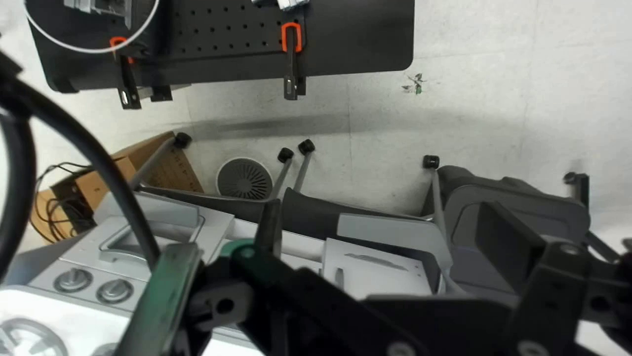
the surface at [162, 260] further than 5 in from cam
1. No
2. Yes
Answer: 1.
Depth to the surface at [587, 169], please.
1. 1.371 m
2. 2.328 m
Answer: 1.
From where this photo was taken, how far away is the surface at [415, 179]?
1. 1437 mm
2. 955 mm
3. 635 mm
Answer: 1.
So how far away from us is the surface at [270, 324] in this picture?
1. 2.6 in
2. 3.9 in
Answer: 2.
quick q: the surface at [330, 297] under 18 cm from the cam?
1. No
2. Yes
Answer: 2.
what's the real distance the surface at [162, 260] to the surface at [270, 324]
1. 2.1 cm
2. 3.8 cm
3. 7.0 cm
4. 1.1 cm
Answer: 2.
